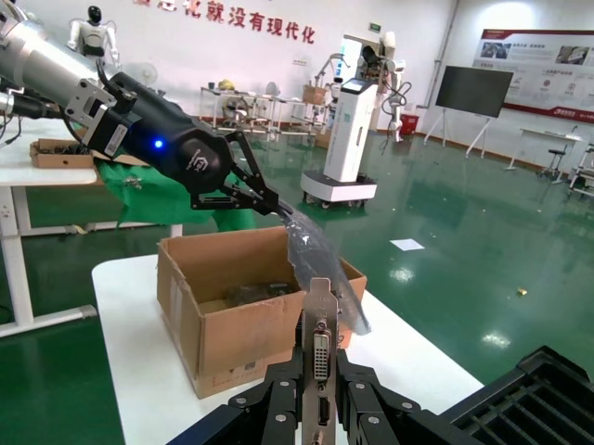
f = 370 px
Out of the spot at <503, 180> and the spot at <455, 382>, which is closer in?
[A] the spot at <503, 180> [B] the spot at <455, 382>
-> B
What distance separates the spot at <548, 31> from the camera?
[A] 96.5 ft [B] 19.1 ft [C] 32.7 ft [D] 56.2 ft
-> B
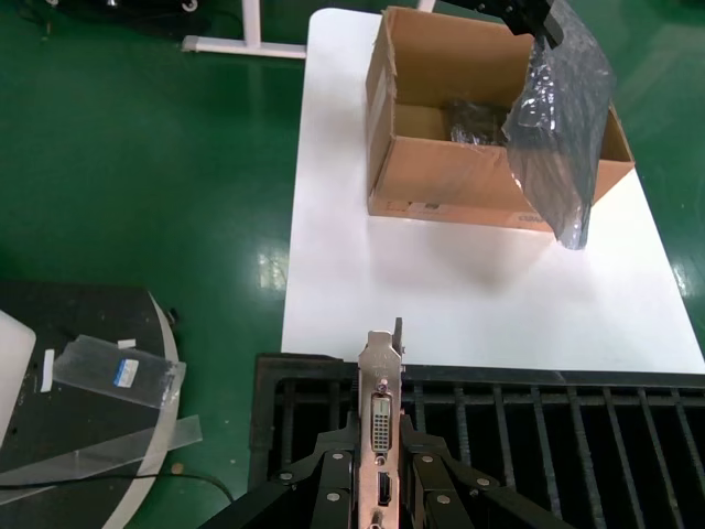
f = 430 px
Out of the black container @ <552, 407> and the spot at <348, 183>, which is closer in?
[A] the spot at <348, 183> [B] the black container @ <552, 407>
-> B
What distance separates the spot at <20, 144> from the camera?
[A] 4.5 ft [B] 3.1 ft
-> A
